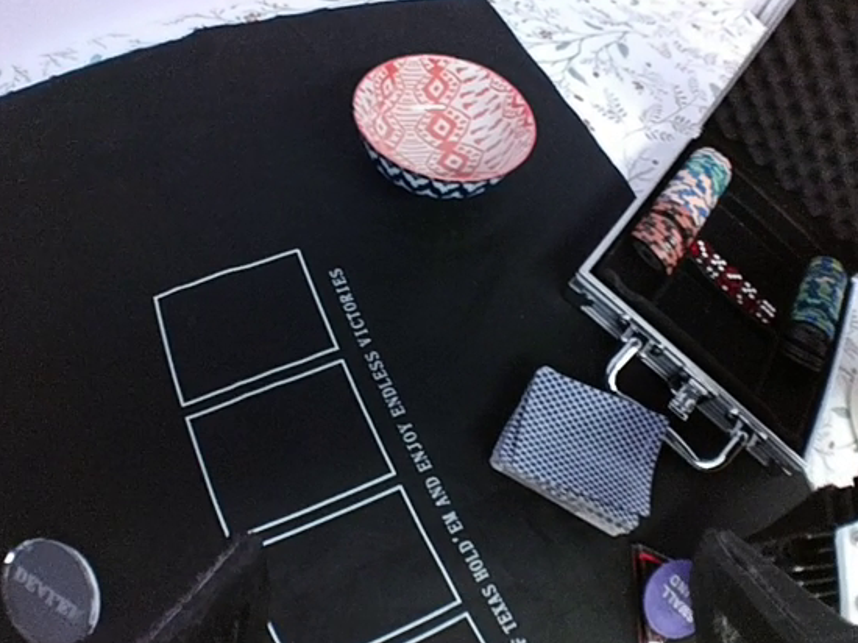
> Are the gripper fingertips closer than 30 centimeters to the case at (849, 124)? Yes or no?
No
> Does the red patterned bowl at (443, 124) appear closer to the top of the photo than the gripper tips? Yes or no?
Yes.
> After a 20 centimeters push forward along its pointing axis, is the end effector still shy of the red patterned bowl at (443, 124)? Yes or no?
Yes
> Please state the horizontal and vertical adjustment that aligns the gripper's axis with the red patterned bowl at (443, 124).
It's 1.1 inches to the left and 1.6 inches up in the gripper's frame.
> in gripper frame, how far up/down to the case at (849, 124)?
The up/down offset of the case at (849, 124) from the tool axis, in the gripper's frame, is 2.7 inches up.
